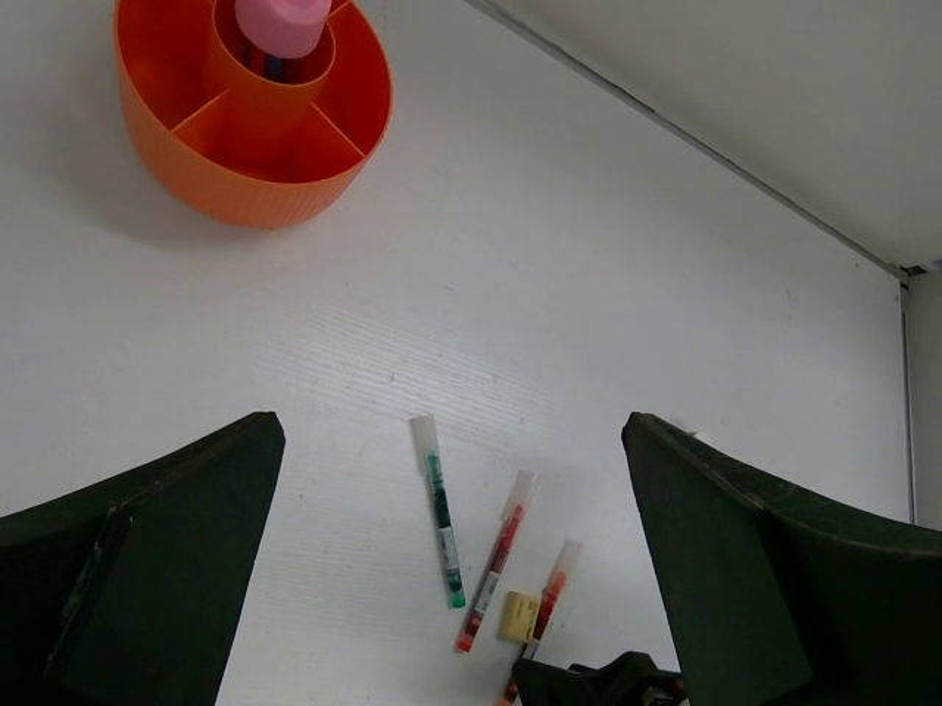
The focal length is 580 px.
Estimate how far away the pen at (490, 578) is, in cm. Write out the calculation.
Real size ≈ 13.9 cm
Opposite edges: (464, 651), (528, 473)
Apparent size = √((528 - 464)² + (651 - 473)²) = 189 px
Depth = focal length · real size / apparent size = 580 · 13.9 / 189 = 42.7 cm
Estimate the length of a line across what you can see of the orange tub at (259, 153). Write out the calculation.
Real size ≈ 14.3 cm
Opposite edges: (124, 113), (390, 113)
Apparent size = 390 - 124 = 266 px
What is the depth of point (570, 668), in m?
0.450
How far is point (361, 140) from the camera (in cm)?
36.3
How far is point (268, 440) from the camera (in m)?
0.143
